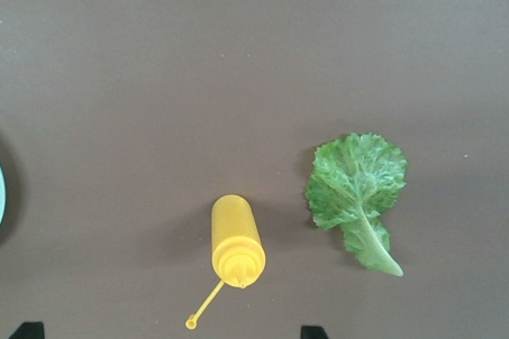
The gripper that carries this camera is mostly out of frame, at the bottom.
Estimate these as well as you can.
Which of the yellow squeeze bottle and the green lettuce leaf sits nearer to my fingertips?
the yellow squeeze bottle
